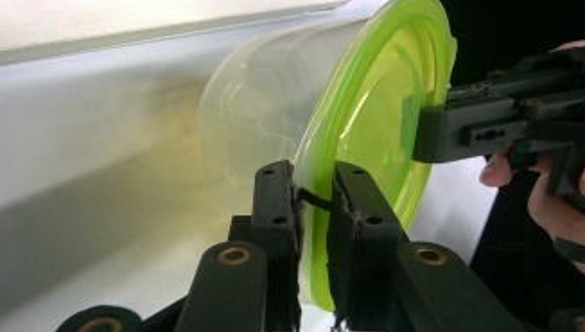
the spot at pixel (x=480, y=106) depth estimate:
16.5 cm
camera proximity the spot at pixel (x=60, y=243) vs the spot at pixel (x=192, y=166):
the spot at pixel (x=60, y=243)
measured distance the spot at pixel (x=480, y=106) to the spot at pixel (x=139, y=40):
15.1 cm
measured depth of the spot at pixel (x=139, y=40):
17.7 cm
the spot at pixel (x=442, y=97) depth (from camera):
17.5 cm
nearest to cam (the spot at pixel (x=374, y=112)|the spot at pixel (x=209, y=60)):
the spot at pixel (x=374, y=112)
